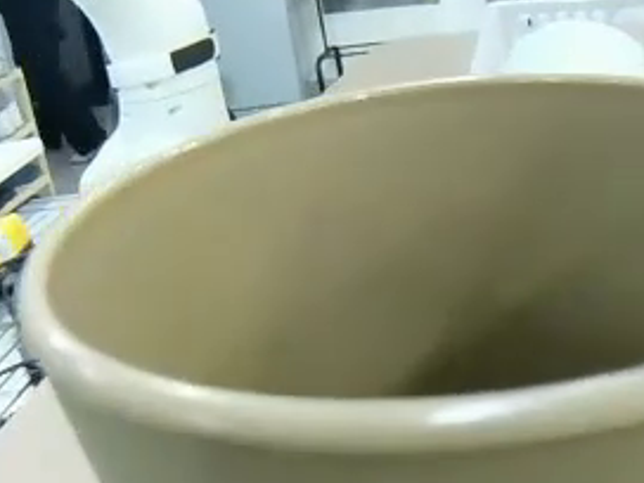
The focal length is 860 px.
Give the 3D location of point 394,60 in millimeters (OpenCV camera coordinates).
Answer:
(67, -180, 844)

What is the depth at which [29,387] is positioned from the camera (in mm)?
690

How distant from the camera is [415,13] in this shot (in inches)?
154.65

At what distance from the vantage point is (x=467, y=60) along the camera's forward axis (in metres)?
0.80

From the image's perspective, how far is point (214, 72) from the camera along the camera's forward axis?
869mm

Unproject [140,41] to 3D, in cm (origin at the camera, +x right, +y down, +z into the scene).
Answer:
(-17.8, -19.3, 81.0)

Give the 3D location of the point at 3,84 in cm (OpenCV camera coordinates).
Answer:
(-124.3, -62.1, 316.4)

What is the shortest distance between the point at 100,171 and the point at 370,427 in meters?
0.87

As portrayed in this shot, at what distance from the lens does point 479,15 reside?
3.81 metres

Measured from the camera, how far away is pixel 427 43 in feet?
2.93

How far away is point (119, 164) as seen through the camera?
0.88 m

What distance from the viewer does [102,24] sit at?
79.6 centimetres

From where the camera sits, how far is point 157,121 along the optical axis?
2.792ft
